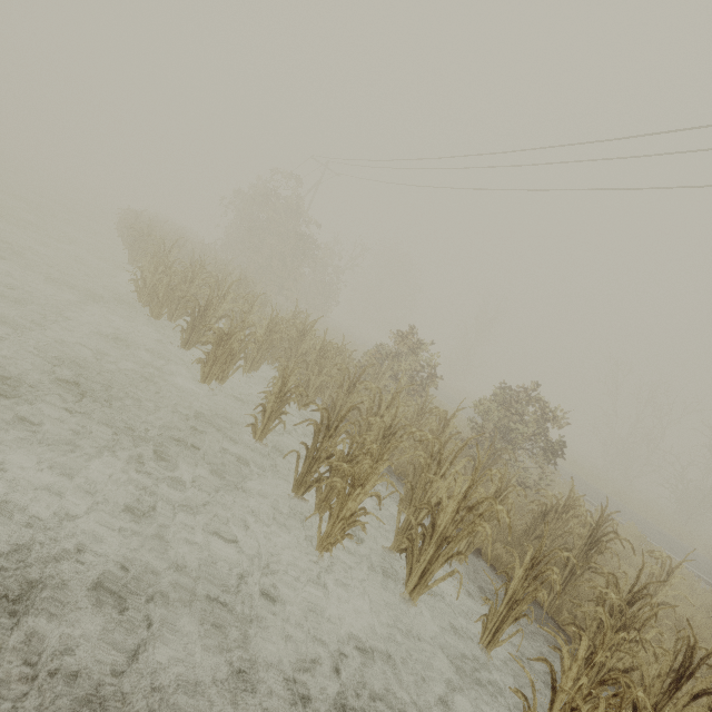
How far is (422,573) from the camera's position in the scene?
13.0 feet

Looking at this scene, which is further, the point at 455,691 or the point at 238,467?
the point at 238,467

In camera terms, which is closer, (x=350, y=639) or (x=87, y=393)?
(x=350, y=639)

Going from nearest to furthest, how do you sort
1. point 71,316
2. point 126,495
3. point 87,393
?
point 126,495 → point 87,393 → point 71,316

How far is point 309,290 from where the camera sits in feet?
92.6

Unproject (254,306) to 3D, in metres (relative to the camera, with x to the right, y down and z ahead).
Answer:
(-2.71, -1.32, 9.46)

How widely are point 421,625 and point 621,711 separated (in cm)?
186

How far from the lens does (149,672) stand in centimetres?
227

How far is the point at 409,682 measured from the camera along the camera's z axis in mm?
3146

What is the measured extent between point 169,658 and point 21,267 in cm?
924

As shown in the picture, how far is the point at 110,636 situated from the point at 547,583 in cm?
544

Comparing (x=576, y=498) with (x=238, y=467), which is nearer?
(x=238, y=467)

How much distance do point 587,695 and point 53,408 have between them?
19.0 ft

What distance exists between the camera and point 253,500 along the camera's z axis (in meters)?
4.41

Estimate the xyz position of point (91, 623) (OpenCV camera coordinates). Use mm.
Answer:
(-1753, 1775, 2361)

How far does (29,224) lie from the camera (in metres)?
12.2

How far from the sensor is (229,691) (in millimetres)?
2398

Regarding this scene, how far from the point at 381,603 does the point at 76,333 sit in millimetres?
6520

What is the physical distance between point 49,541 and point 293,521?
239cm

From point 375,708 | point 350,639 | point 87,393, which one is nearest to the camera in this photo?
point 375,708

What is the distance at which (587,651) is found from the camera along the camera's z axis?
147 inches

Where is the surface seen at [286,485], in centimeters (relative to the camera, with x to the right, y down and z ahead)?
(-99, 185, 509)

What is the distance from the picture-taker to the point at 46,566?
2541mm
